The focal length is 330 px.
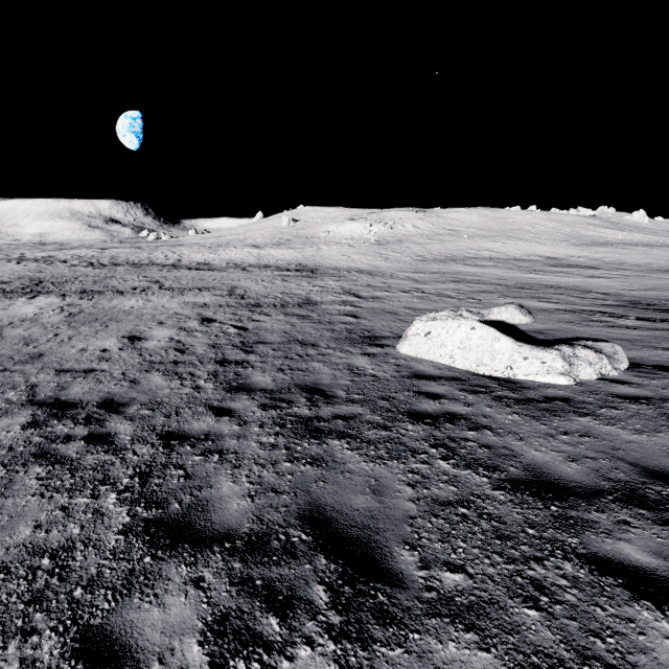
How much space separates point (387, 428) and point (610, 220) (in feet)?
293

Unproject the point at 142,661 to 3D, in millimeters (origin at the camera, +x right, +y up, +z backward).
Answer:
(-1319, -2247, -2301)

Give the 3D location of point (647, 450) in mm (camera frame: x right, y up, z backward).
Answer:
(4303, -1588, -4598)

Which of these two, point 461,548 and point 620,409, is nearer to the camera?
point 461,548

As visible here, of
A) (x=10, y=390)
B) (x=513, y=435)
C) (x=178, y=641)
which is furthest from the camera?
(x=10, y=390)

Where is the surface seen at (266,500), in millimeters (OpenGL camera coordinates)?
(-788, -1906, -3848)

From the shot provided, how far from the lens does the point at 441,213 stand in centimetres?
6694

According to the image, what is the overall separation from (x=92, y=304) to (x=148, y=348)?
981 centimetres

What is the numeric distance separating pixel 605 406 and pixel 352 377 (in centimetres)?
488

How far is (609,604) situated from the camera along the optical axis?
2.57 metres

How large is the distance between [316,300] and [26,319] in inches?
518

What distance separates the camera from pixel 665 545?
3.08 meters

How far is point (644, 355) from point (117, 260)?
167 ft

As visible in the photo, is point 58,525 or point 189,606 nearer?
point 189,606

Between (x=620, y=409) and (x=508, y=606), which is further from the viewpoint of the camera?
(x=620, y=409)

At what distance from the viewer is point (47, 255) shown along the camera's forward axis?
5156 cm

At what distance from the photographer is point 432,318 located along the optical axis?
46.2 feet

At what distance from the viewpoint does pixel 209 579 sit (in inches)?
114

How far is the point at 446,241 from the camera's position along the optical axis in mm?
48812

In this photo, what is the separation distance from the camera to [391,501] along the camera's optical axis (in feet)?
12.4

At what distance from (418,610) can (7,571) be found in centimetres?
364

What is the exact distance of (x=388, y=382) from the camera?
7.64 m

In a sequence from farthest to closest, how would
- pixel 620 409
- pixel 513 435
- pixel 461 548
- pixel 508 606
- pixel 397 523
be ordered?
pixel 620 409 > pixel 513 435 > pixel 397 523 > pixel 461 548 > pixel 508 606
